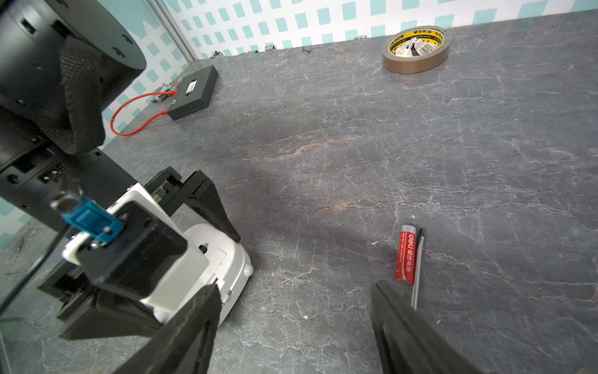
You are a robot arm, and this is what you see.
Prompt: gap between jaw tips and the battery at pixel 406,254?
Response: Around 5.4 inches.

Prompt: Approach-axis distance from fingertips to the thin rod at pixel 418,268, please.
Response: Around 2.9 inches.

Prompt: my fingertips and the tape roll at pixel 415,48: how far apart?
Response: Around 16.3 inches.

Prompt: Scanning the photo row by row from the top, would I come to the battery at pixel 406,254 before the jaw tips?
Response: Yes.

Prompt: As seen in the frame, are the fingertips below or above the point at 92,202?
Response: Below.

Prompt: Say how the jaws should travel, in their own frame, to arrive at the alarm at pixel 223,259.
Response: Left: 3.0 inches, down: 3.0 inches and forward: 3.9 inches.

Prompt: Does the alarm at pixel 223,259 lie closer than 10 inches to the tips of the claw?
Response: Yes.

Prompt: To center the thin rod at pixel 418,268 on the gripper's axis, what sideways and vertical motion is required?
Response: Right: 4.3 inches and down: 2.4 inches.

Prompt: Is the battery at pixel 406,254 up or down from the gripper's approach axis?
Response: Down.

